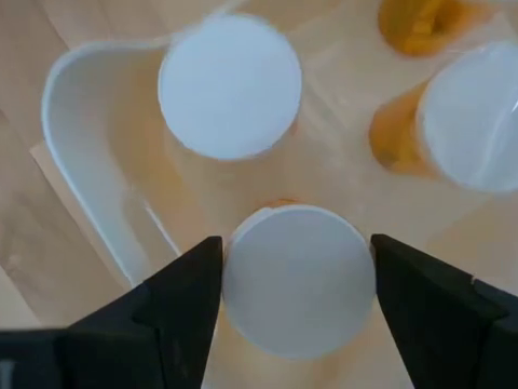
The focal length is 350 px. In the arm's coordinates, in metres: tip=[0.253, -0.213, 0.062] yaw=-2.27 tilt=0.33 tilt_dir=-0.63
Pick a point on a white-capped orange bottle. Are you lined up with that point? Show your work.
White-capped orange bottle: pixel (296, 278)
Spot straight below the gripper: (302, 252)
Error right in the picture ~ -0.003 m
Error up in the picture ~ -0.005 m
Picture right, in the arm's axes = (cos(yaw), sin(yaw)) = (cos(-2.27), sin(-2.27)) = (-0.644, -0.765)
Picture up, in the arm's axes = (-sin(yaw), cos(yaw)) = (0.765, -0.644)
Move = error right * picture right + error up * picture up = -0.003 * (-0.644, -0.765) + (-0.005) * (0.765, -0.644) = (-0.002, 0.006) m
Goal = tip + move = (0.253, -0.213) + (-0.002, 0.006) = (0.251, -0.207) m
Length of the move = sqrt((-0.002)**2 + 0.006**2) = 0.006 m
Lined up (within 0.02 m)? 0.006 < 0.02, so yes
